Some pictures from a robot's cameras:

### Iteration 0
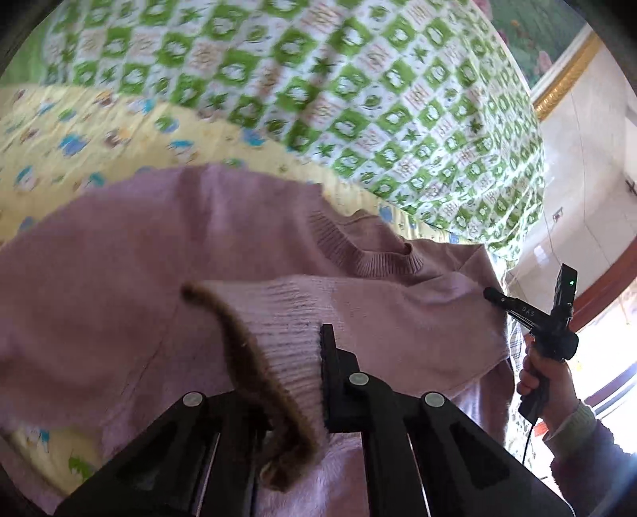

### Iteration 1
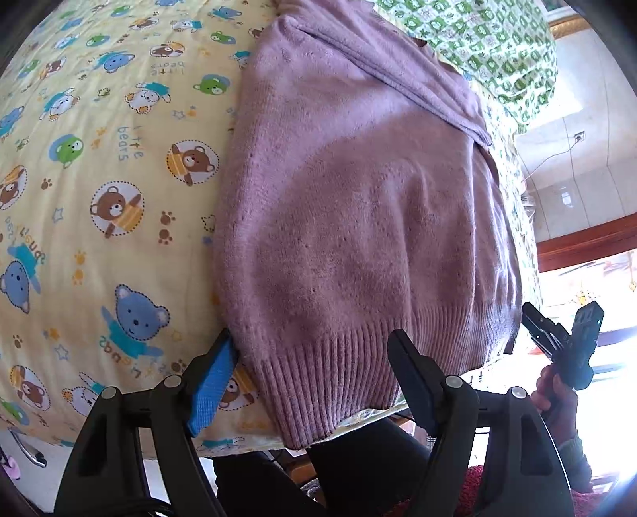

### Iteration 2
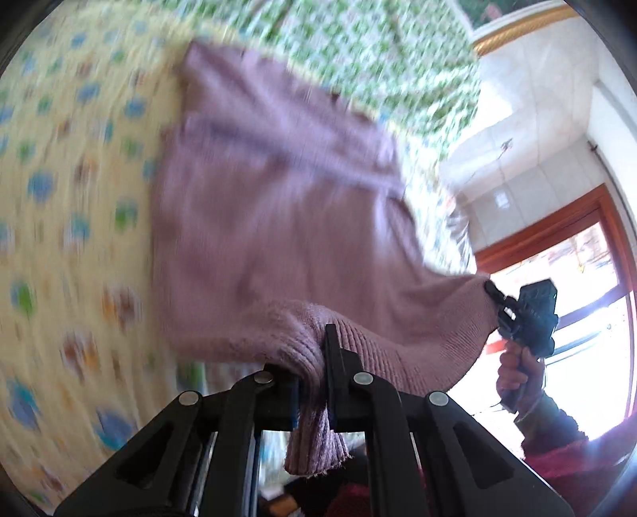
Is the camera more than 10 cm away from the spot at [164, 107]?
Yes

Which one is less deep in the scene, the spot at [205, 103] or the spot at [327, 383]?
The spot at [327, 383]

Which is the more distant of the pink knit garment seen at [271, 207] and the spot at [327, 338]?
The pink knit garment seen at [271, 207]

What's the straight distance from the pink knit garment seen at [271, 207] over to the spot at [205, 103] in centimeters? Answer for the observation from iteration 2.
About 16.1 cm

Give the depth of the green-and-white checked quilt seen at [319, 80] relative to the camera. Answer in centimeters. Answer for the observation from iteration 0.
About 21.4 cm

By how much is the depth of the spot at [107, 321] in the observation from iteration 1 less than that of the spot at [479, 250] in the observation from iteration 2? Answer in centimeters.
150.9 cm

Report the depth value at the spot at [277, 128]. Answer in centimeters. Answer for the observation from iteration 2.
About 30.6 cm

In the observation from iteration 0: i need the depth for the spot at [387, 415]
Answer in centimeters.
About 6.4 cm

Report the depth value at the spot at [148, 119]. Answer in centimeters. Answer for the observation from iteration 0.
About 17.7 cm

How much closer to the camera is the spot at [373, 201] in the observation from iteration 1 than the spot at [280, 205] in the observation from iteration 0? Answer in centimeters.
5.6 cm

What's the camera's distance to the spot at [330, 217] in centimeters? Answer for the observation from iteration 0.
About 24.0 cm

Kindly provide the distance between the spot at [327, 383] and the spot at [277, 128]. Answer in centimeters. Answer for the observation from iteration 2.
About 33.0 cm

